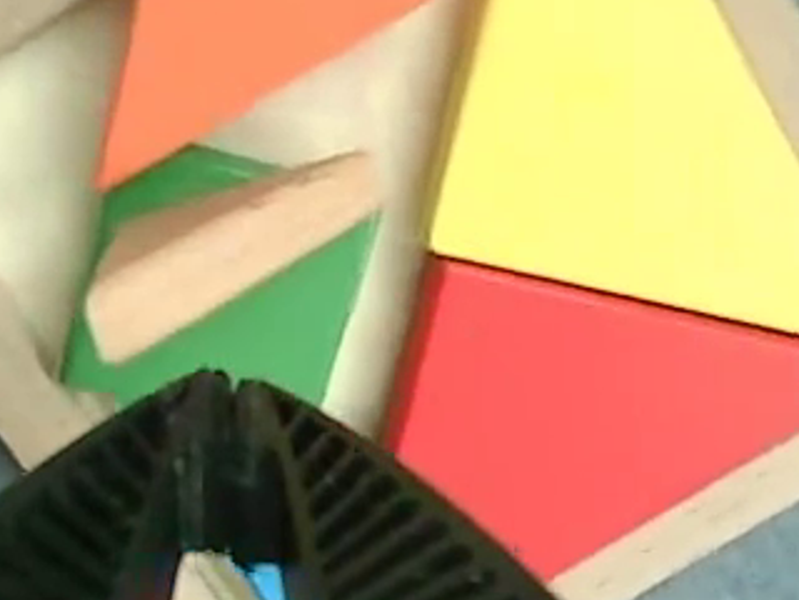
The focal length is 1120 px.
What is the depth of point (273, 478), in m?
0.109
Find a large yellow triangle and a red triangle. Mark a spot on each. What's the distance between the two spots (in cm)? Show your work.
Large yellow triangle: at (620, 161), depth ≈ 14.9 cm
Red triangle: at (565, 411), depth ≈ 15.5 cm
Difference across the image ≈ 3.5 cm
Depth difference = 15.5 - 14.9 = 0.6 cm
Straight-line distance = sqrt(difference across the image^2 + depth difference^2) = sqrt(3.5^2 + 0.6^2) = 3.6 cm
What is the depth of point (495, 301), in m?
0.151
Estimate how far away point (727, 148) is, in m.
0.150
